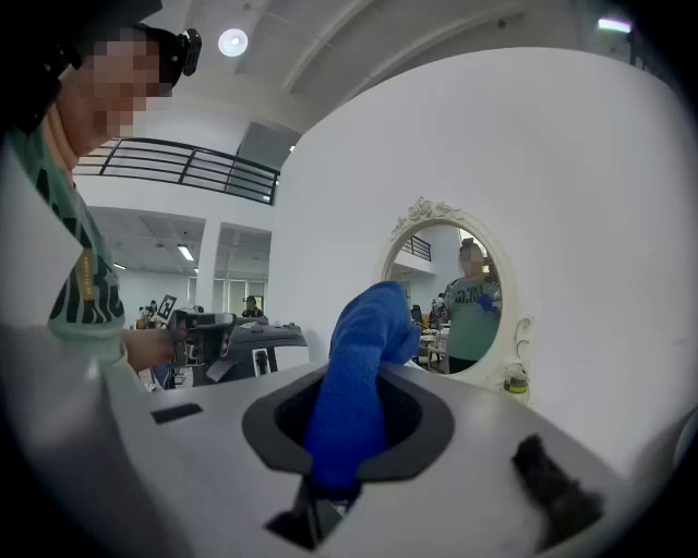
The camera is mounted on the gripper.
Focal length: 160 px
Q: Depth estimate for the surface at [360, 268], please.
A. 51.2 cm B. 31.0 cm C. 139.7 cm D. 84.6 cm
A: D
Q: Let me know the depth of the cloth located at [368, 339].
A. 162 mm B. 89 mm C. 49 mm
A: B
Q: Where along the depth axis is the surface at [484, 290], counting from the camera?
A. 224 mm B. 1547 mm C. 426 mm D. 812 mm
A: C
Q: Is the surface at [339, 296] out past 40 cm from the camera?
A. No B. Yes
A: B
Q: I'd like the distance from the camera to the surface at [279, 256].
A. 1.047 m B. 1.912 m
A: B
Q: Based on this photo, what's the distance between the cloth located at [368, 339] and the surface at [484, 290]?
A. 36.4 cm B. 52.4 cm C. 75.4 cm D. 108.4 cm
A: B
